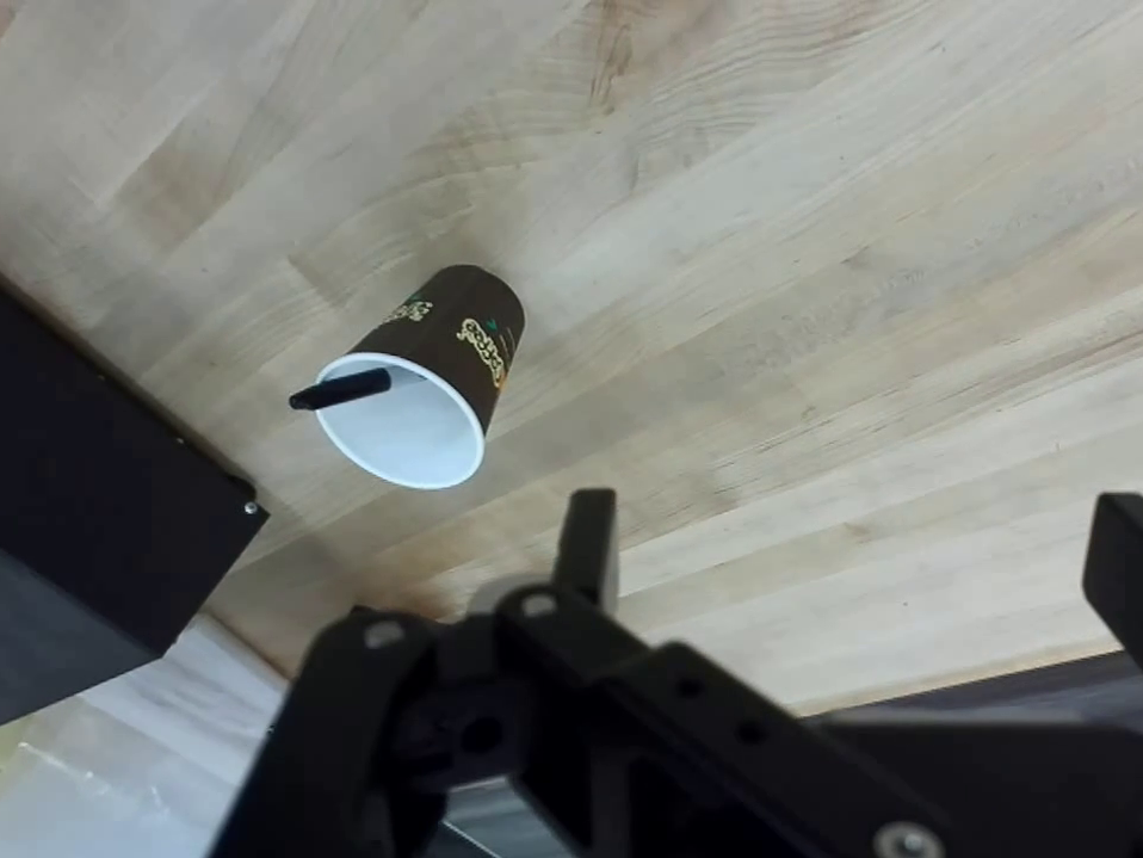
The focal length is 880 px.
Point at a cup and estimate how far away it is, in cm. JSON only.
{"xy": [407, 431], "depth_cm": 48.2}
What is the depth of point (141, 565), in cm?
59.3
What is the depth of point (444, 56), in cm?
42.4
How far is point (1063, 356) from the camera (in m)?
0.468
